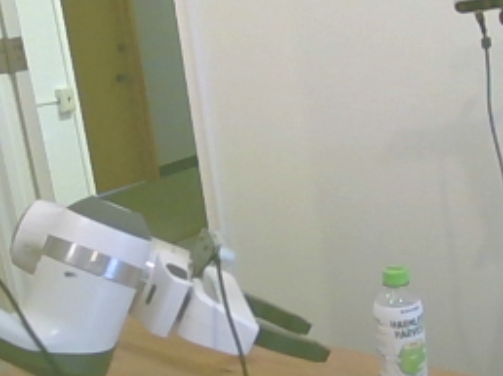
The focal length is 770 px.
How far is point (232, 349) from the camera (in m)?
0.77
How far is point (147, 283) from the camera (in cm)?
79.7
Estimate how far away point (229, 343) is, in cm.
76.5
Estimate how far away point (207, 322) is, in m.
0.76
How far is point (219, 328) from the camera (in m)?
0.76
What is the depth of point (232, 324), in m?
0.76
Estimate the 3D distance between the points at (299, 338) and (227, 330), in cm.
10.2
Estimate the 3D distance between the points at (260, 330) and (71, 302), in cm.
21.0
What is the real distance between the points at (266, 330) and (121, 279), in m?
0.18
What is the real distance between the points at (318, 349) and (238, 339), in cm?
11.4
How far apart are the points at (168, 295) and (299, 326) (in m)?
0.22
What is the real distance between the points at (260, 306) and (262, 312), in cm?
0.8
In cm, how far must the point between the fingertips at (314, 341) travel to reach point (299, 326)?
4.1
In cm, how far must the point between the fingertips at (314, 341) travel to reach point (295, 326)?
4.2
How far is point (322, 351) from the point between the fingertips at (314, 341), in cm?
4.8
